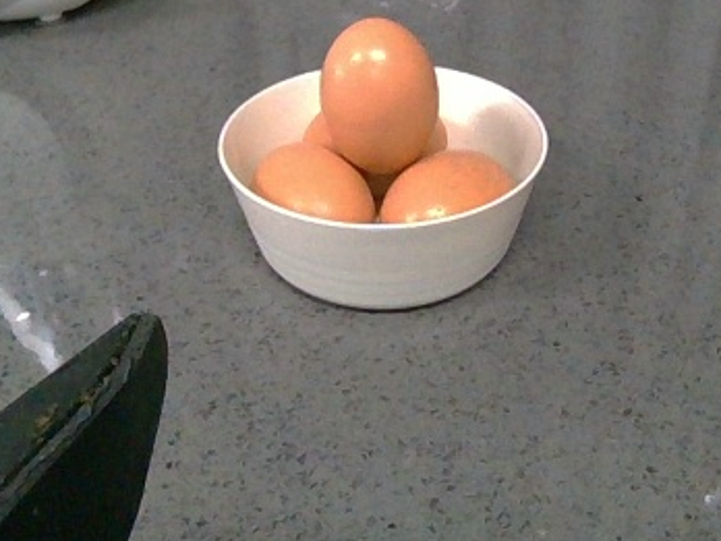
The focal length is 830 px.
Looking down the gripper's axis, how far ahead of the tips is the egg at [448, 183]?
That'd be 6.4 inches.

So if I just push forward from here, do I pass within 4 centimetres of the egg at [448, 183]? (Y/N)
N

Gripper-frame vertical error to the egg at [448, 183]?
It's 3.1 inches down.

